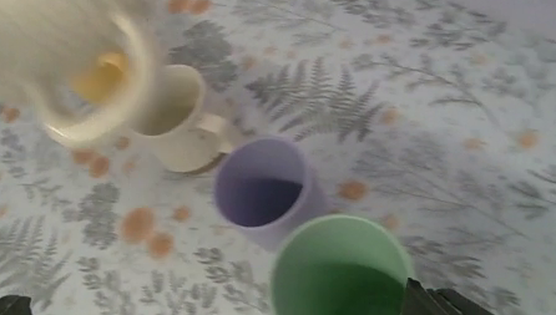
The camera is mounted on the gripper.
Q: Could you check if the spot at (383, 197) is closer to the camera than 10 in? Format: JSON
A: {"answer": false}
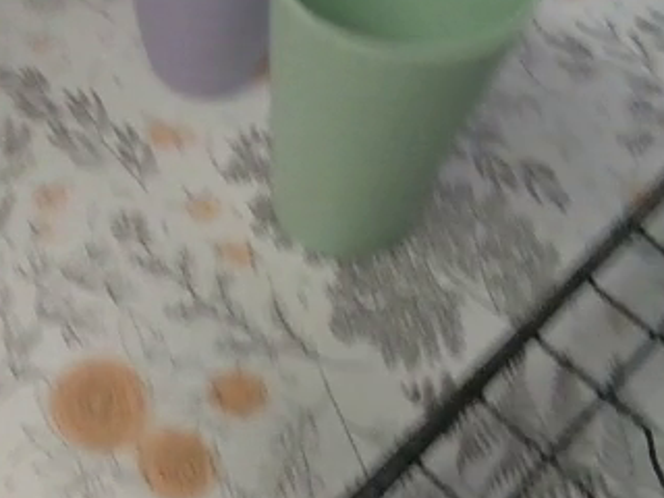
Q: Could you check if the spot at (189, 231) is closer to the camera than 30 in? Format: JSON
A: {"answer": true}
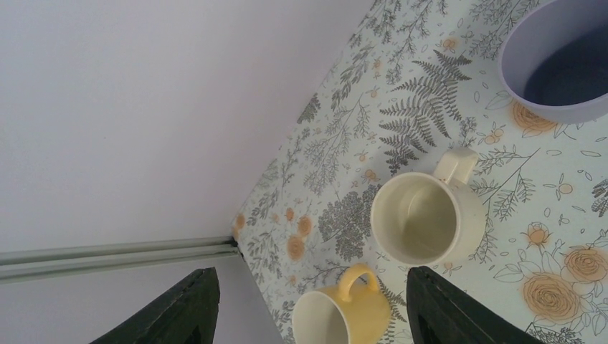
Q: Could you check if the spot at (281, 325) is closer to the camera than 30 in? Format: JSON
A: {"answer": true}
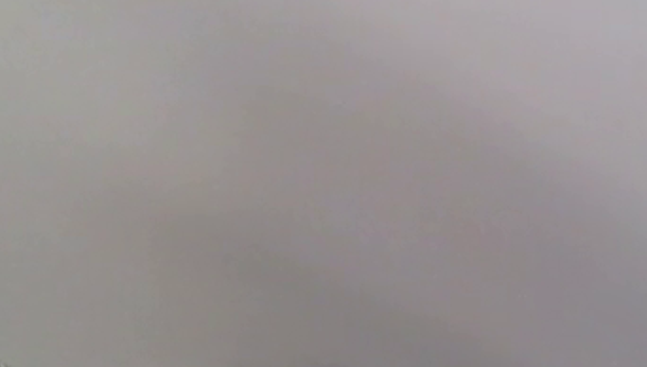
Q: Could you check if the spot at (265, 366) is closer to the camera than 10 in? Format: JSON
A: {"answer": false}
